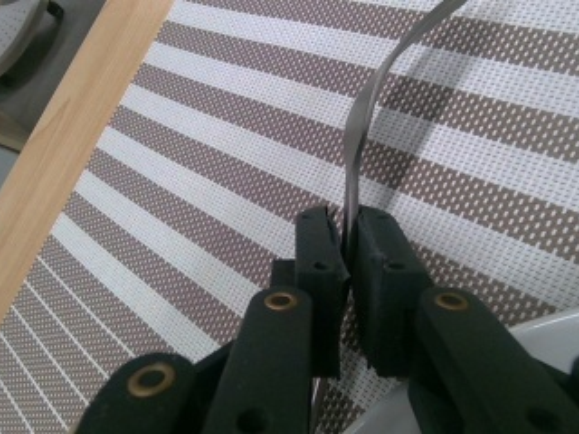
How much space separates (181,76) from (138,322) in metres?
0.10

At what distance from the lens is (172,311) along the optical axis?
0.455ft

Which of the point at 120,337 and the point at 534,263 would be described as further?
the point at 120,337

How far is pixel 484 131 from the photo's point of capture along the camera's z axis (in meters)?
0.10

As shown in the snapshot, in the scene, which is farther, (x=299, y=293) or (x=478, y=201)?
(x=478, y=201)

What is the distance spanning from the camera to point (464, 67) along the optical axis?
11.2 centimetres

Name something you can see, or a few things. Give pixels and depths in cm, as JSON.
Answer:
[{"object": "striped placemat", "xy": [187, 181], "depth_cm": 15.2}, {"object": "thin metal utensil handle", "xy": [360, 136], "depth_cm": 11.6}]

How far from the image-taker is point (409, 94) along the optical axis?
0.12m

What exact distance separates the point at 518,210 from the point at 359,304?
4.8cm

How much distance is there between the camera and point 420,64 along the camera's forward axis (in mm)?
119

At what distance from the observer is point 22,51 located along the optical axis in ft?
4.70

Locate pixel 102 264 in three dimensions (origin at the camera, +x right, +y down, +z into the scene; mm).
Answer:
(-76, 20, 162)

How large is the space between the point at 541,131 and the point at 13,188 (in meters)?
0.24

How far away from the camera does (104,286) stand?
158mm

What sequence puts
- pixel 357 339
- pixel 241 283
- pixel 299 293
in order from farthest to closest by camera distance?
pixel 241 283 → pixel 357 339 → pixel 299 293

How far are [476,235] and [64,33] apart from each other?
174.7 cm

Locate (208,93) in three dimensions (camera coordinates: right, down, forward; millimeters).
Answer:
(-32, -50, 159)

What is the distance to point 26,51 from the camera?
1.55 metres
